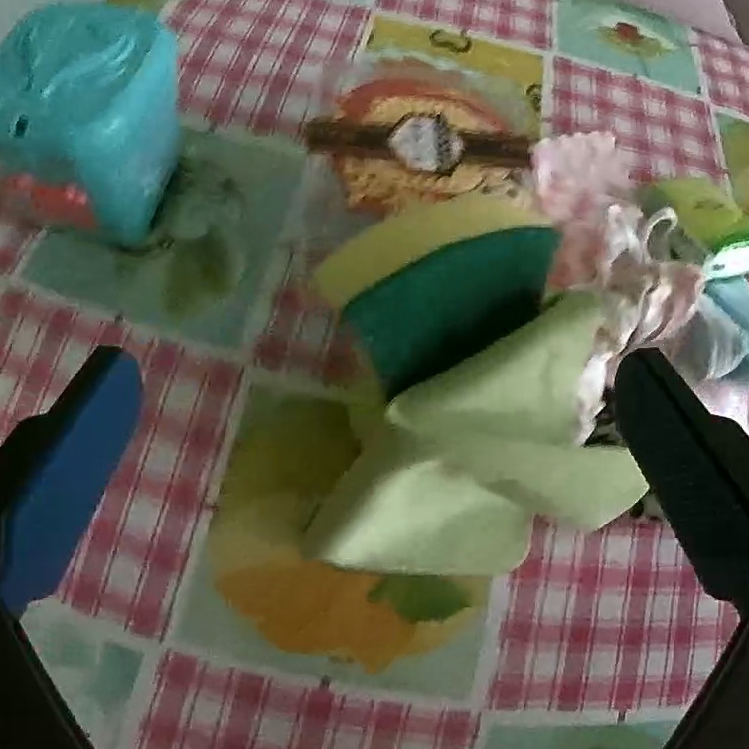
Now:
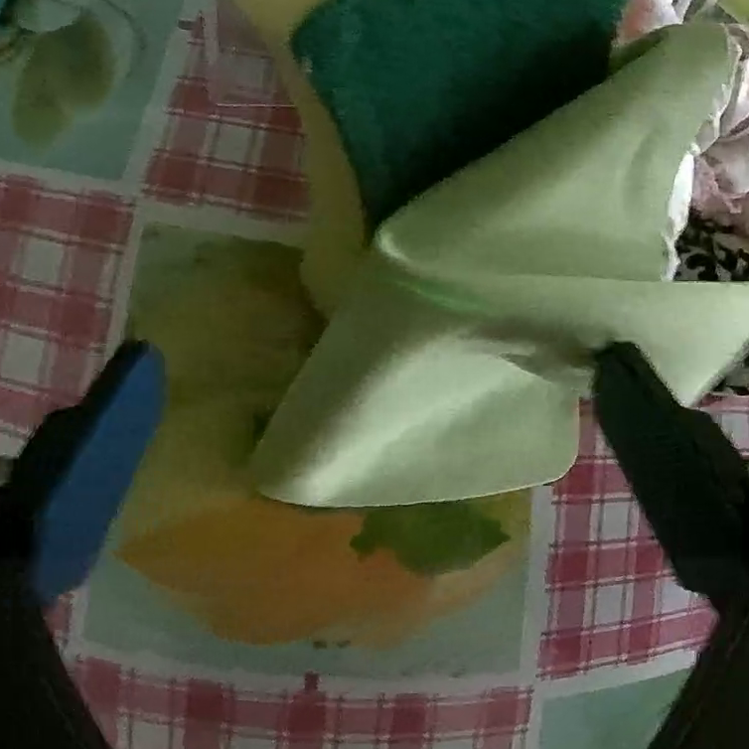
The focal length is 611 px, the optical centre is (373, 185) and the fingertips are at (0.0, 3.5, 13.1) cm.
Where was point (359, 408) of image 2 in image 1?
[375, 506]
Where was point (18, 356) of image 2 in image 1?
[159, 455]
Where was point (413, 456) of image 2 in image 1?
[410, 541]
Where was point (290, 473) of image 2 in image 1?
[329, 543]
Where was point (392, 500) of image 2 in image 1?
[395, 569]
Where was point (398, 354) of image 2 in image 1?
[402, 476]
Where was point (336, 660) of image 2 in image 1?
[342, 670]
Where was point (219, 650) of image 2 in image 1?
[265, 655]
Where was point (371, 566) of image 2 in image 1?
[375, 612]
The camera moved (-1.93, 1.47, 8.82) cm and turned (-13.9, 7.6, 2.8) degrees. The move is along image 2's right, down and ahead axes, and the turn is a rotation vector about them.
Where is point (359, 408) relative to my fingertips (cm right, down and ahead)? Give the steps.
In image 1: (375, 506)
Lens distortion: too large to triangulate
Depth by eye ≈ 11.1 cm
Right of the camera ≈ -0.3 cm
Down from the camera ≈ 4.2 cm
Offset = (right, down, depth) - fingertips = (-0.3, 4.2, 11.1) - (0.0, 3.5, 13.1) = (-0.3, 0.7, -2.0) cm
If I closed now, would that point be between the fingertips? yes
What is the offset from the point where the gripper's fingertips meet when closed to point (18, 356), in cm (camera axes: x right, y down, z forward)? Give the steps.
In image 1: (159, 455)
Lens distortion: too large to triangulate
Depth by eye ≈ 13.1 cm
Right of the camera ≈ -9.0 cm
Down from the camera ≈ 4.3 cm
Offset = (right, down, depth) - fingertips = (-9.0, 4.3, 13.1) - (0.0, 3.5, 13.1) = (-9.0, 0.8, 0.0) cm
If I closed now, would that point be between the fingertips? no
